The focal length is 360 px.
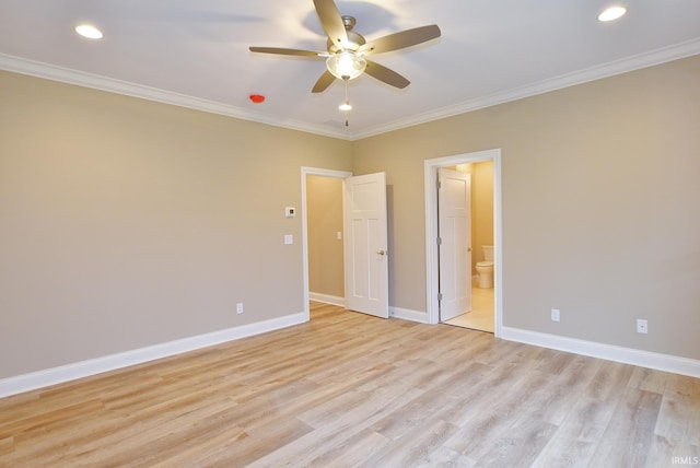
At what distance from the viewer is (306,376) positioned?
127 inches

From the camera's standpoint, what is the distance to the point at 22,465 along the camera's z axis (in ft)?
6.86

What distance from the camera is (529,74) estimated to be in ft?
11.3

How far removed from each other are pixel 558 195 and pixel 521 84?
119 cm

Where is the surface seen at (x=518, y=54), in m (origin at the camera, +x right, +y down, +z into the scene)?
(1.42, -1.51, 3.02)

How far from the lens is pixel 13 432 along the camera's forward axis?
2.42 m

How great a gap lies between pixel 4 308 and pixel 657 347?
5530 mm

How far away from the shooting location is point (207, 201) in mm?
4070

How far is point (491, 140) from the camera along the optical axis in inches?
161

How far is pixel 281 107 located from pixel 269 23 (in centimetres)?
178

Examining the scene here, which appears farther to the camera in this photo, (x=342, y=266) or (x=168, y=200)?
(x=342, y=266)

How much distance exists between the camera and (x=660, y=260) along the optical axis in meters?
3.11

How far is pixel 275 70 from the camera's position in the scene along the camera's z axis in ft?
10.5

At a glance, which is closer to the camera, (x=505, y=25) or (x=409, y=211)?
(x=505, y=25)

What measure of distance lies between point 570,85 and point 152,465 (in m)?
4.55

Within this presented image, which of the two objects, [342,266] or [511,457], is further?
[342,266]

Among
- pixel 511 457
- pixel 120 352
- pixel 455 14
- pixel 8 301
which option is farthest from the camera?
pixel 120 352

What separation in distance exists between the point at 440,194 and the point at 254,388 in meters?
3.25

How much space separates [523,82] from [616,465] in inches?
128

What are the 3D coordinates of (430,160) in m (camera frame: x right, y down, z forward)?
(1.05, -0.96, 4.67)

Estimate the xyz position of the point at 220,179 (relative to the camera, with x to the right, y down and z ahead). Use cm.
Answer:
(-151, -63, 417)

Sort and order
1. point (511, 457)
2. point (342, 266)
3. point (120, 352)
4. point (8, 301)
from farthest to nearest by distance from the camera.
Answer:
1. point (342, 266)
2. point (120, 352)
3. point (8, 301)
4. point (511, 457)

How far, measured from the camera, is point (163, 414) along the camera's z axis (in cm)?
262
